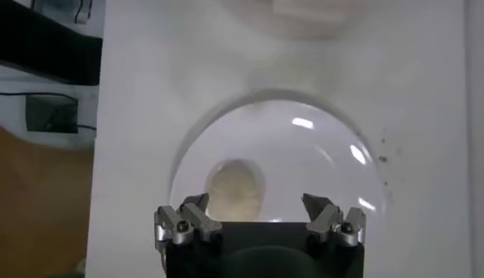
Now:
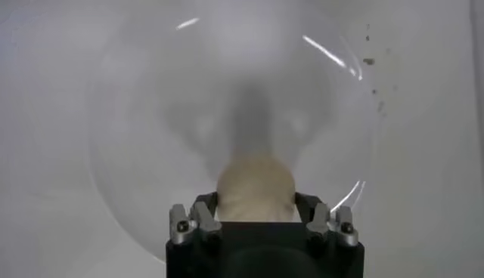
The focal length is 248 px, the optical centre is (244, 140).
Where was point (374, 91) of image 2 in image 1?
[386, 183]
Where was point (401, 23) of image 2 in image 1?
[410, 129]
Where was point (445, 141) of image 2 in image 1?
[441, 226]
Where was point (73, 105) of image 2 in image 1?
[155, 181]
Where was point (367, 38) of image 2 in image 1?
[383, 141]
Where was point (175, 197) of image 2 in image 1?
hidden
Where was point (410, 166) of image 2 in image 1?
[411, 245]
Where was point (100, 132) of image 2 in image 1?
[174, 204]
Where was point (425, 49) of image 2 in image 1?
[428, 151]
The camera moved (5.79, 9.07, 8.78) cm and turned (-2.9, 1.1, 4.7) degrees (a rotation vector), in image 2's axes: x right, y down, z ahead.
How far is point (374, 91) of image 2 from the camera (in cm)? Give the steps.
Match in image 1: (386, 183)
Lens distortion: small
Corrected for the turn = (386, 183) rotated by (2.9, -1.1, -4.7) degrees = (381, 158)
Disparity in y = 158 − 91 = 67 px
Pixels from centre = 158 − 140 = 18 px
Depth = (focal length × move down − pixels from centre × move ahead) / disparity = (248 × 9.07 − 18 × 8.78) / 67 = (2249.36 − 158.04) / 67 = 2091.32 / 67 = 31.2 cm
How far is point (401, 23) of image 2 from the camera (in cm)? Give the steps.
Match in image 1: (410, 129)
Lens distortion: small
Corrected for the turn = (410, 129) rotated by (2.9, -1.1, -4.7) degrees = (402, 103)
Disparity in y = 103 − 23 = 80 px
Pixels from centre = 103 − 140 = -37 px
Depth = (focal length × move down − pixels from centre × move ahead) / disparity = (248 × 9.07 − (-37) × 8.78) / 80 = (2249.36 − (-324.86)) / 80 = 2574.22 / 80 = 32.2 cm
